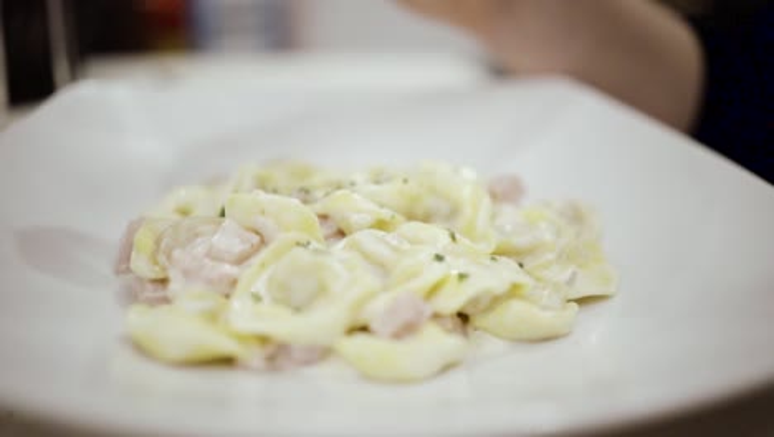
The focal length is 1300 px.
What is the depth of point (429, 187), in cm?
45.7
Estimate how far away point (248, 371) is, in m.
0.35
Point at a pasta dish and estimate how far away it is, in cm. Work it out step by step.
Location: (354, 267)
Endpoints: (121, 272), (602, 257)
Size in pixels = √((602 - 121)² + (272 - 257)²) = 481 px
Real size ≈ 14.5 cm
Distance from the camera = focal length · real size / size in pixels = 1300 · 14.5 / 481 = 39.2 cm
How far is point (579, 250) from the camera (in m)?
0.44
